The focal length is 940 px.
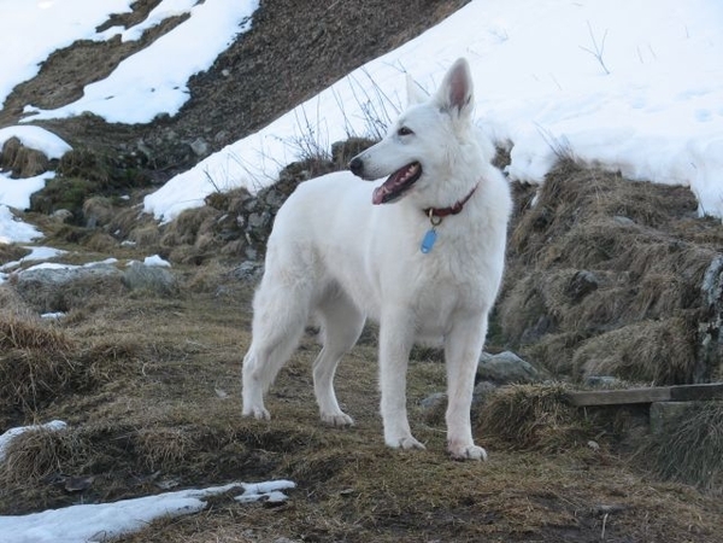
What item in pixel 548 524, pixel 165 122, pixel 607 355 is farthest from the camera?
pixel 165 122

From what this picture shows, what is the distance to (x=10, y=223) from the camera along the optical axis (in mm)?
17422

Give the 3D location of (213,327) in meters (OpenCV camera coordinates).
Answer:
(-1.36, 0.51, 8.62)

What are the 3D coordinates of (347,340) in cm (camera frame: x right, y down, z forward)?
(-9, 44, 597)

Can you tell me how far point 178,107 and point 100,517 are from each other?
2140 cm

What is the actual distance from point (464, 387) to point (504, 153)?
6339 millimetres

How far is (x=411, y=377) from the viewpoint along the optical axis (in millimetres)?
7262

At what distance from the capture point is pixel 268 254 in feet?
19.6

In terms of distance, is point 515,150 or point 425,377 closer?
point 425,377

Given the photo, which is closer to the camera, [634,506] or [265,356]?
[634,506]

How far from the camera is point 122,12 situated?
104 ft

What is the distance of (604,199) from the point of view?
8.76 m

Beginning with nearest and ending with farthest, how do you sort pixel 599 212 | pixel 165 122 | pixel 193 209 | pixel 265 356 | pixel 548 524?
pixel 548 524, pixel 265 356, pixel 599 212, pixel 193 209, pixel 165 122

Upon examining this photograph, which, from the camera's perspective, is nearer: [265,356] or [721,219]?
[265,356]

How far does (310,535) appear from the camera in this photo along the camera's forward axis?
350cm

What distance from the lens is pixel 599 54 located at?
12180 mm

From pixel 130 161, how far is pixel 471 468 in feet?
62.8

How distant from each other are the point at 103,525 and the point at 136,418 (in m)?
1.39

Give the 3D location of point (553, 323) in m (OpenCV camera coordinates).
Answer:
(1.63, 0.45, 7.98)

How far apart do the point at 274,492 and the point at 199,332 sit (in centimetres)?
432

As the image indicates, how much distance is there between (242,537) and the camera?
3.45 meters

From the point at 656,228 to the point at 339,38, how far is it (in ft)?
50.7

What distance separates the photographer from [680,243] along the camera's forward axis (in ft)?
24.6
